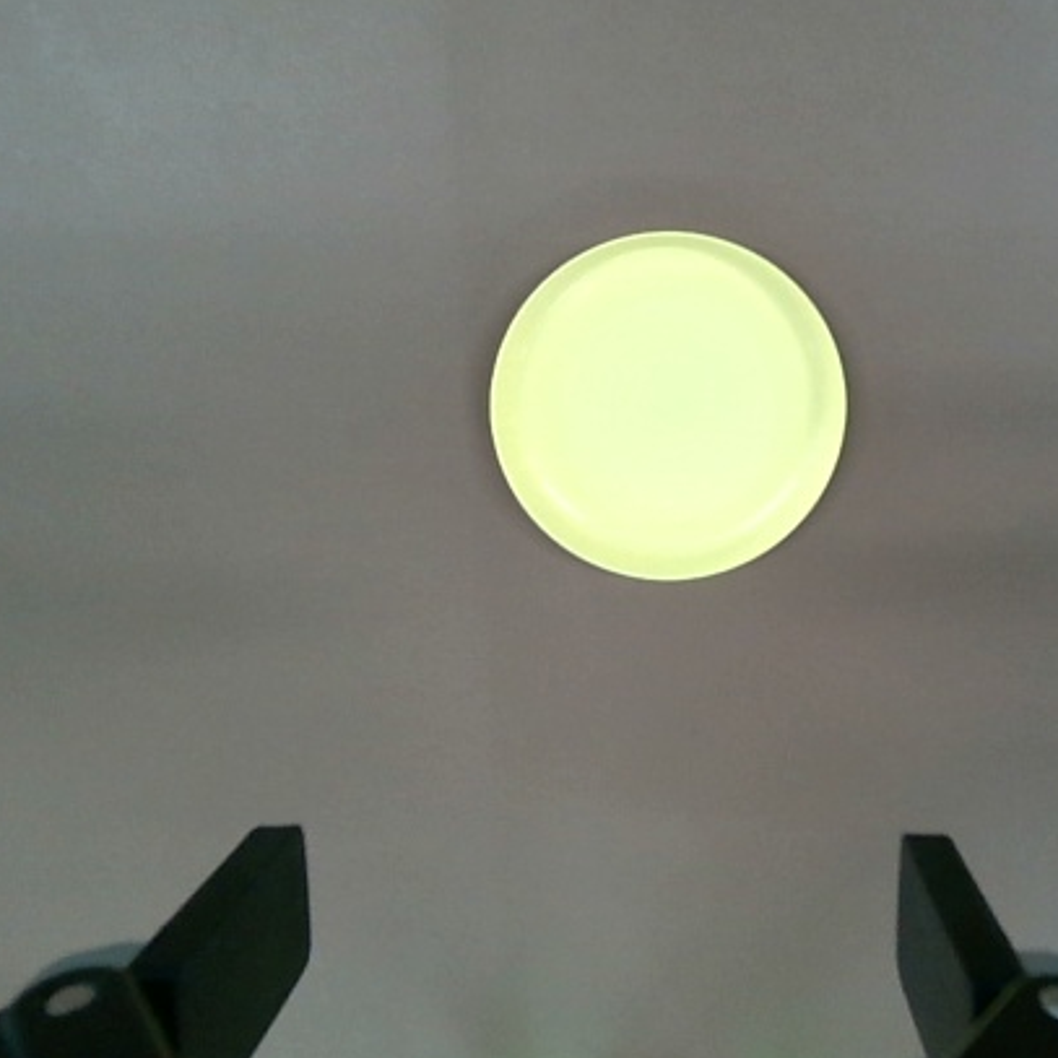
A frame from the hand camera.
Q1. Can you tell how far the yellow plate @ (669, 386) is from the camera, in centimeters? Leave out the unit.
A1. 53.7

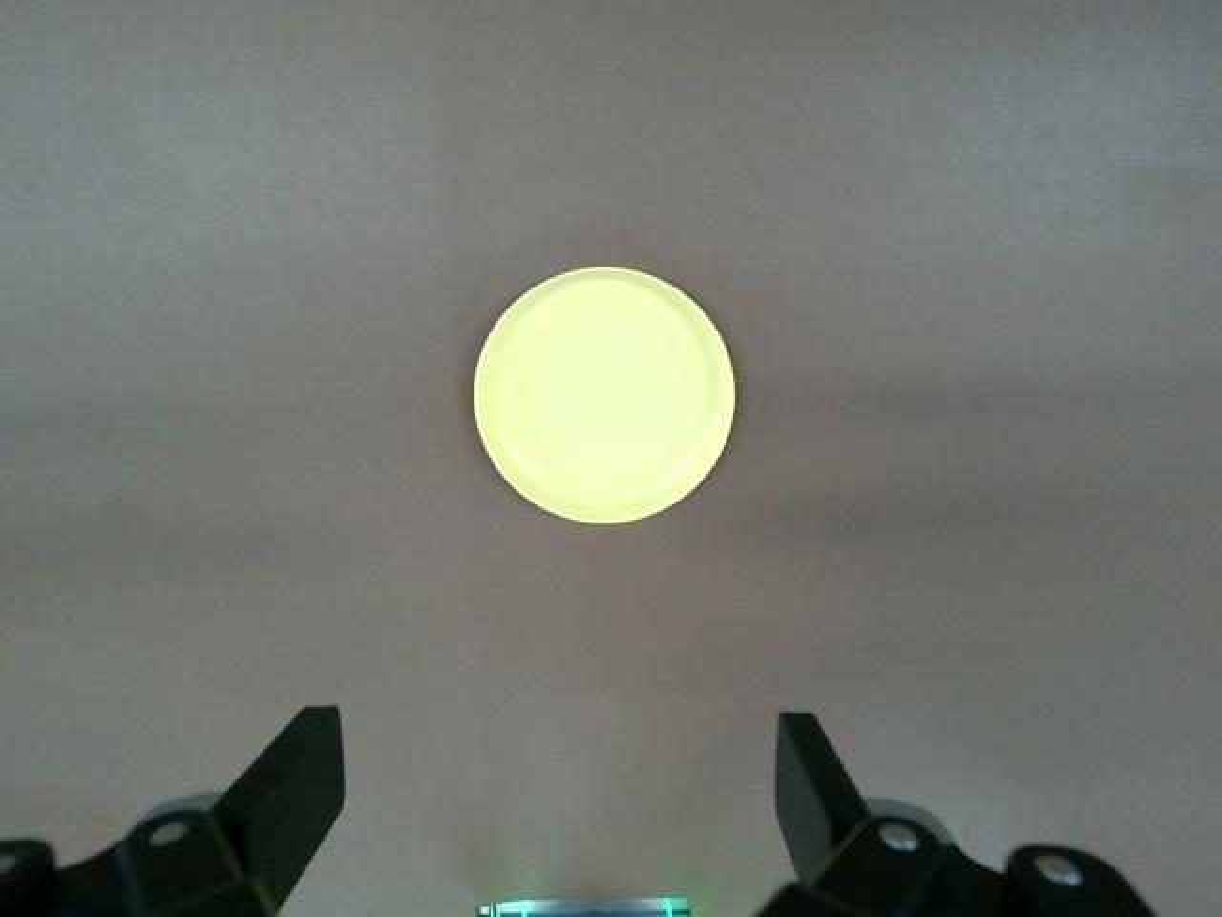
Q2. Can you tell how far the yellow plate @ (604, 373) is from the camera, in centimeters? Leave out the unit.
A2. 53.6

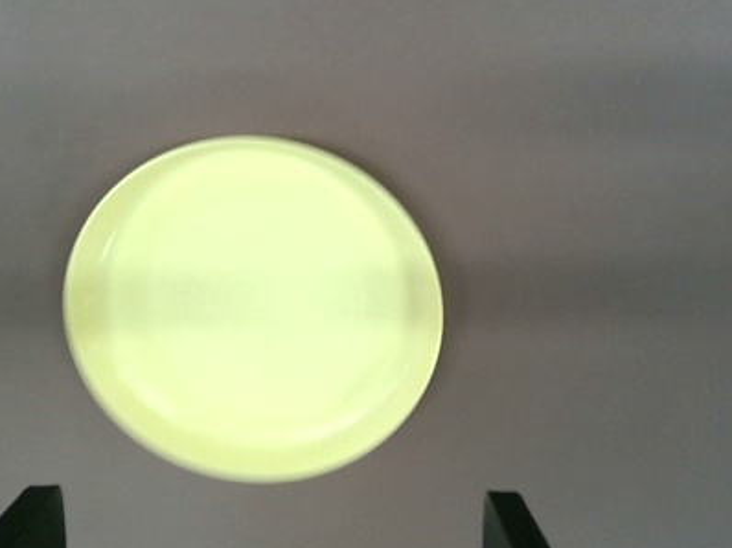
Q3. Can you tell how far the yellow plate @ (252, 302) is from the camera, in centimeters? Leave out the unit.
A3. 36.1

